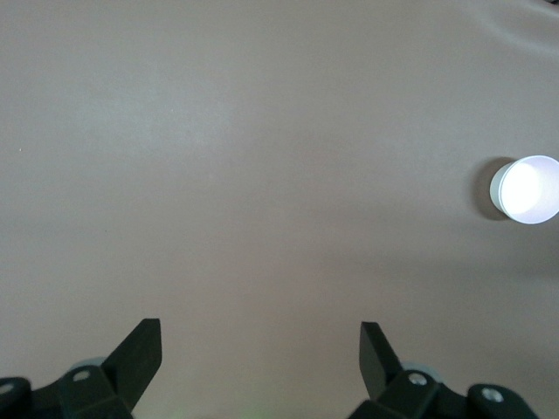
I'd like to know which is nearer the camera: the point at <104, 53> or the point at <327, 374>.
The point at <104, 53>

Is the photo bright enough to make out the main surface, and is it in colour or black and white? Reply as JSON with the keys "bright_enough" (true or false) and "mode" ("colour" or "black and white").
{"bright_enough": true, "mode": "colour"}

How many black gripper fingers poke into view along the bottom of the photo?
Two

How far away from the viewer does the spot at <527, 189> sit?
~0.610 m

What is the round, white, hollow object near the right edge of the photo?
It looks like a white cup with its open mouth in view.

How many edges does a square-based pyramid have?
Eight edges

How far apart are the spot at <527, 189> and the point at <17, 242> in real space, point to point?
~0.950 m

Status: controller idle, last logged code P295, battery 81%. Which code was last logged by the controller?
P295

